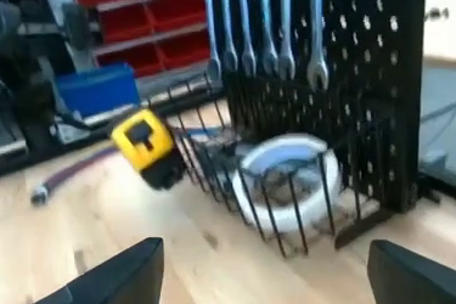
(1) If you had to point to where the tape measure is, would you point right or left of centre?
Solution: left
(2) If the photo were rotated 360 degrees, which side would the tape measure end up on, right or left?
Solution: left
